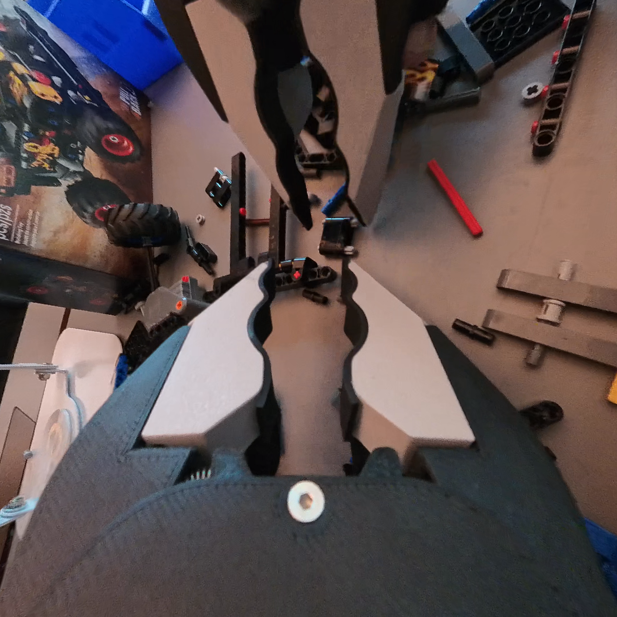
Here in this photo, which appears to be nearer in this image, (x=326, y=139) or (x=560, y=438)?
(x=560, y=438)

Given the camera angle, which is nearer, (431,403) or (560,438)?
(431,403)

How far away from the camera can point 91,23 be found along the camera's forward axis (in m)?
0.283

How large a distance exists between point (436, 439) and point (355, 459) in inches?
3.64

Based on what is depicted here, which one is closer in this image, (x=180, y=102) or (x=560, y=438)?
(x=560, y=438)

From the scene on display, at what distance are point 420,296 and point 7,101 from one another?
33.1 cm

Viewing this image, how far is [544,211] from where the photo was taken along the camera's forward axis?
0.397 ft

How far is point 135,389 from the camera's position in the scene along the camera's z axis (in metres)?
0.074

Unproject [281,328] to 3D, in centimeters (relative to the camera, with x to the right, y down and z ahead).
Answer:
(-1.7, 1.2, 18.7)

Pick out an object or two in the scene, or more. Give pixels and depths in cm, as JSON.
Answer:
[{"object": "red pin", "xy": [297, 275], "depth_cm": 16.6}, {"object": "blue bin", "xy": [100, 11], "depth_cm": 27.0}, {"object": "black tyre", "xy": [142, 223], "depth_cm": 22.4}, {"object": "grey table", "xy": [433, 248], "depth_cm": 14.3}, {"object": "red rod", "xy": [454, 197], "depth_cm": 13.7}, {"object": "printed toy box", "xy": [32, 134], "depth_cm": 22.7}]

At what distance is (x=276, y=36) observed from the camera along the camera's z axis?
0.111 m

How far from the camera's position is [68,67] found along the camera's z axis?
10.74 inches

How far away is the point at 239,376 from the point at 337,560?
4.4 centimetres

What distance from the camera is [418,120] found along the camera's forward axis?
0.158m

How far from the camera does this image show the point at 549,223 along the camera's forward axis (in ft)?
0.393

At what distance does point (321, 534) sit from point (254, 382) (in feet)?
0.119

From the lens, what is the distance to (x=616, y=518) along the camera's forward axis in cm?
9.9

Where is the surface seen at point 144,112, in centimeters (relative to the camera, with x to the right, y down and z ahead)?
(-19.4, -23.3, 33.9)
